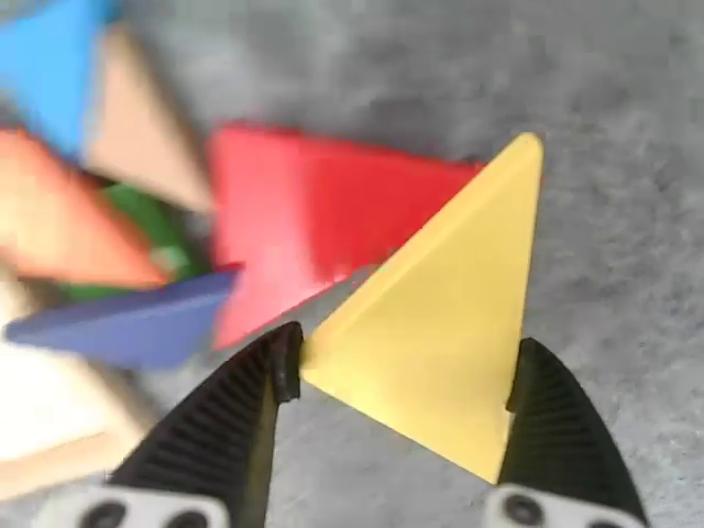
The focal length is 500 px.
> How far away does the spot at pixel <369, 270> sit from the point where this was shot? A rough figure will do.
Around 13 centimetres.
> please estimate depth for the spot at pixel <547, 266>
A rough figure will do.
Around 14 centimetres.
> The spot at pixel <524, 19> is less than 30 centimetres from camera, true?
Yes.
